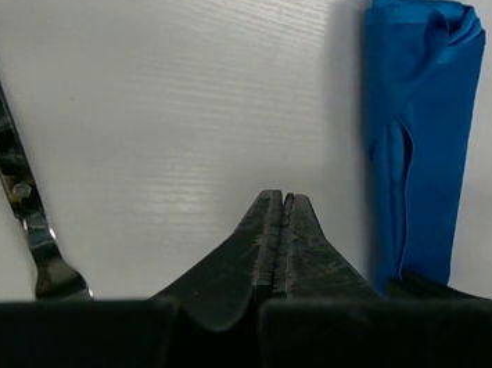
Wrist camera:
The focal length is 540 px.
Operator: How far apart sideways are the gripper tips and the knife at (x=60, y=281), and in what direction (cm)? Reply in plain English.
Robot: In the left-right direction, the knife at (x=60, y=281) is displaced from the claw by 10.9 cm to the left.
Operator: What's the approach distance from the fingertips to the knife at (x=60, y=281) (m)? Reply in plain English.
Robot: Ignoring sideways offset, the knife at (x=60, y=281) is ahead of the fingertips along the gripper's axis by 0.027 m.
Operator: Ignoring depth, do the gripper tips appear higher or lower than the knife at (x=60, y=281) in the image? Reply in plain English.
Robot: The gripper tips are higher in the image.
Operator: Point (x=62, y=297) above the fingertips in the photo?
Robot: No.
